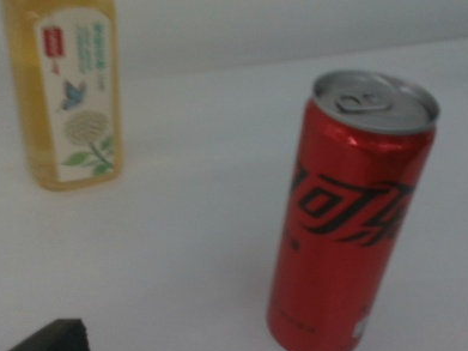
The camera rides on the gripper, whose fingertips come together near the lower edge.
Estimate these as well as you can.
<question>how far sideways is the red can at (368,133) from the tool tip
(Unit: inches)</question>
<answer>1.1 in to the right.</answer>
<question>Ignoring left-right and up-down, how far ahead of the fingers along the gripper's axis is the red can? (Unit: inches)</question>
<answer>Approximately 4.2 in.</answer>
